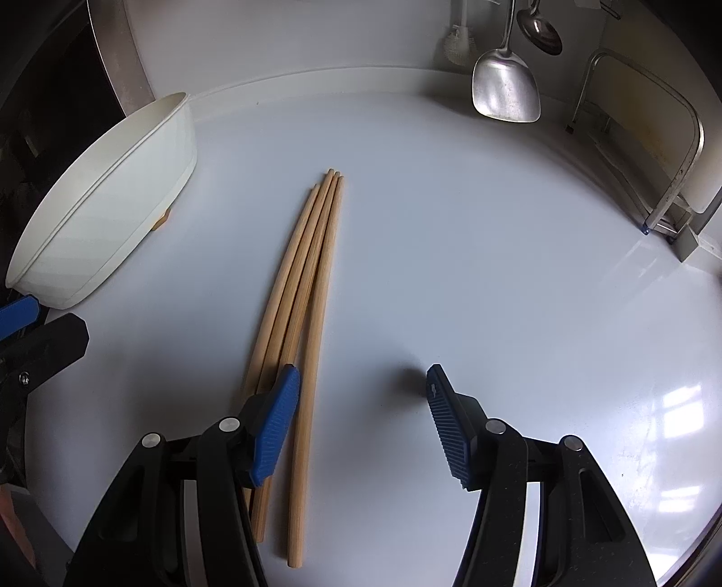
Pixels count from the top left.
The camera depth at the spot at pixel [294, 138] is 236 mm.
How much farther the spot at pixel [424, 241] is than the spot at pixel [510, 349] from the camera: 34 mm.
Between the spot at pixel [520, 170] and the spot at pixel [333, 280], the object deeper in the scene is the spot at pixel [520, 170].
Going straight from the spot at pixel [524, 234] to the spot at pixel [424, 241] covers 76 mm.
From where the picture was taken, the spot at pixel [508, 435] is about 70 mm away.
The distance between the camera and the spot at pixel [524, 234] comes out to 166 mm.
The distance separating the spot at pixel [510, 349] and the spot at pixel [294, 138] is roughly 263 mm.
